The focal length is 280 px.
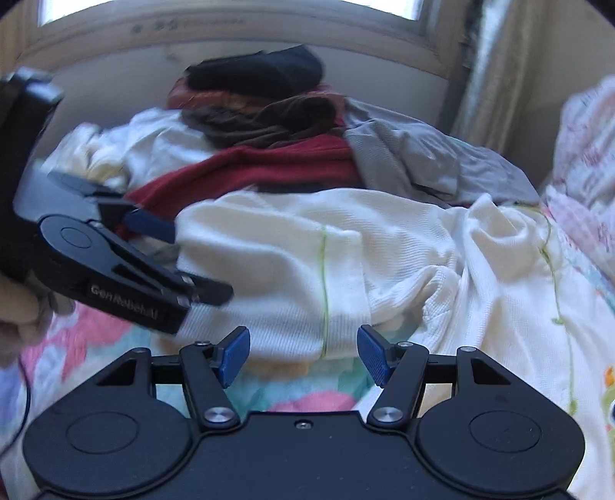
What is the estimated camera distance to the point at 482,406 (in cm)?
5.4

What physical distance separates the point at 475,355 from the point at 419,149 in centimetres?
34.5

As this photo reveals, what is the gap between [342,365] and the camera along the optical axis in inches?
7.78

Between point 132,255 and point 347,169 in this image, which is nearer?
point 132,255

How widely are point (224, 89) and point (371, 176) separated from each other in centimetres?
41.1

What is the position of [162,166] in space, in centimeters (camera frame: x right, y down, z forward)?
(-15.4, -11.0, 27.2)

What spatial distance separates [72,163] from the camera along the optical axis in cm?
29.0

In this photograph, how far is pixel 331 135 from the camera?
33.1cm

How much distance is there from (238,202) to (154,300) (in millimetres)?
148

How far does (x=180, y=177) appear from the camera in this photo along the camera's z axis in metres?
0.253

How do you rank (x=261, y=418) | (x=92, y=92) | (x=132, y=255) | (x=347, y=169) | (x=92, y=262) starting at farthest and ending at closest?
(x=92, y=92) > (x=347, y=169) > (x=132, y=255) > (x=92, y=262) > (x=261, y=418)

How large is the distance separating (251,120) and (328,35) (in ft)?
2.096

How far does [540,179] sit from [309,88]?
96.9 cm

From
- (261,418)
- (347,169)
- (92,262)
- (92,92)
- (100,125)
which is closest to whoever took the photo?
(261,418)

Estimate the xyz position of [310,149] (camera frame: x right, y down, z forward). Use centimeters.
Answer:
(0.8, -13.5, 30.9)

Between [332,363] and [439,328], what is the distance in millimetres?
89

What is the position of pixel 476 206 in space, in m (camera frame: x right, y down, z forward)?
(0.217, -0.076, 0.308)

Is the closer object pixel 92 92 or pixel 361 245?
pixel 361 245

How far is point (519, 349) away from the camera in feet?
0.695

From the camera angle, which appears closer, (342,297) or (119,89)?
(342,297)

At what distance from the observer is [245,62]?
1.563 ft

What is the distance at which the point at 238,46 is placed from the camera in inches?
25.76

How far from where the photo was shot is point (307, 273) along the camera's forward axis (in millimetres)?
227
